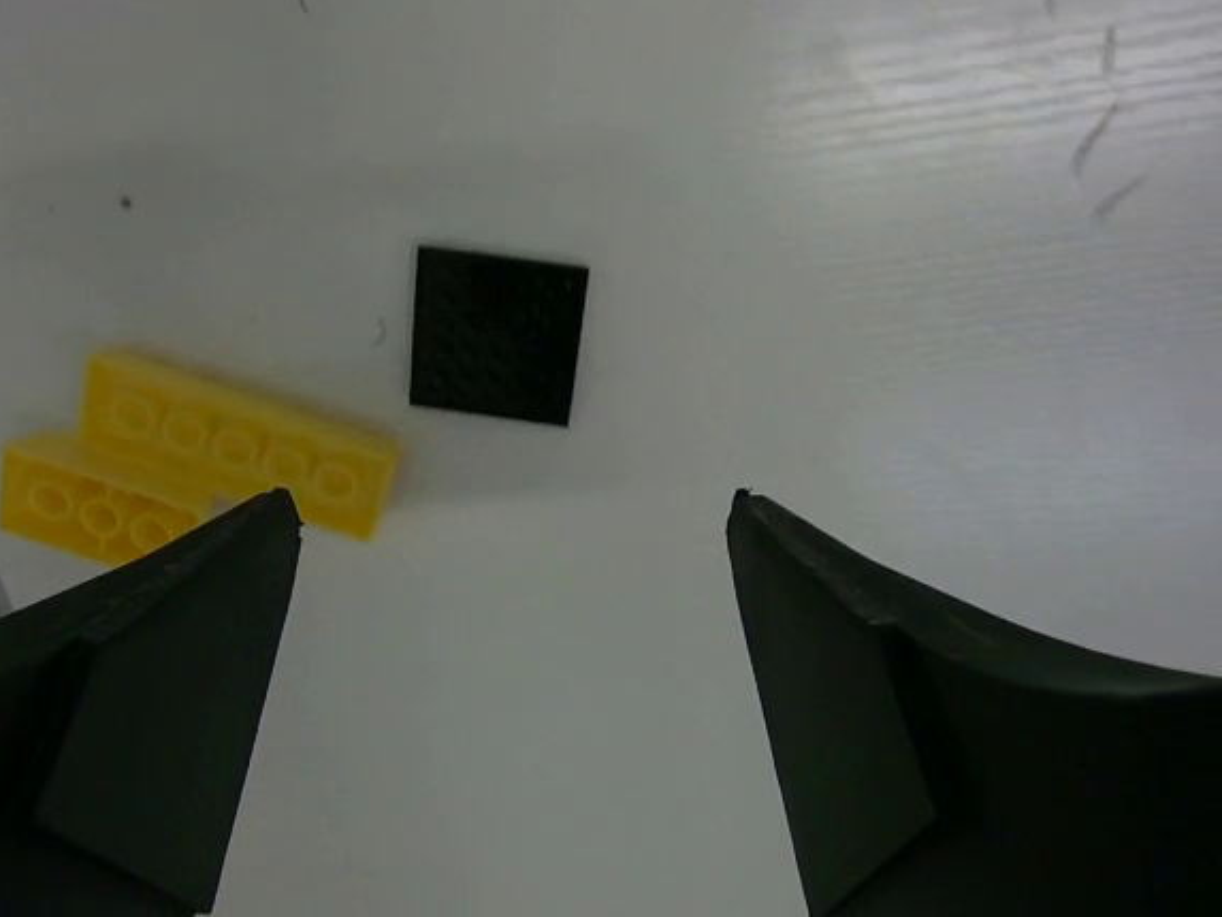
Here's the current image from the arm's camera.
How far is the black square lego at pixel <500, 333> from me, looking through this camera?
Options: 140mm | 697mm | 240mm | 409mm
240mm
Set the gripper width for the black square lego at pixel <500, 333>: how wide is it?
Options: 48mm | 81mm
48mm
